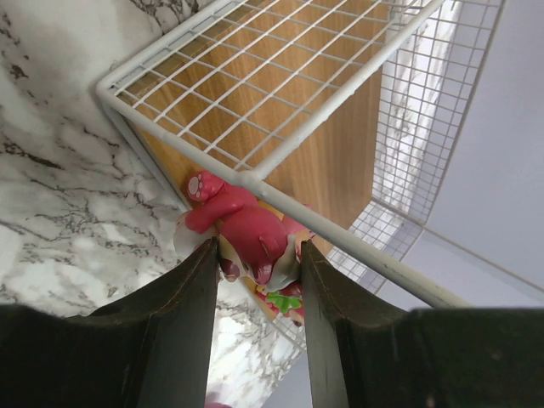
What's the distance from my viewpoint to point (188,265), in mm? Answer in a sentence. Point (188,265) sits 109 millimeters from the camera.
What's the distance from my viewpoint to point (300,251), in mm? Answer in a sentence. Point (300,251) sits 143 millimeters from the camera.
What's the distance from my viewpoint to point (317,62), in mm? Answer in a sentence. Point (317,62) sits 197 millimeters from the camera.
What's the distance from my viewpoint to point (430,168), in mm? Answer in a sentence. Point (430,168) sits 583 millimeters from the camera.
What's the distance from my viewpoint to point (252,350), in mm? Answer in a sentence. Point (252,350) sits 401 millimeters from the camera.
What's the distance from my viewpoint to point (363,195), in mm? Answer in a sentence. Point (363,195) sits 382 millimeters from the camera.
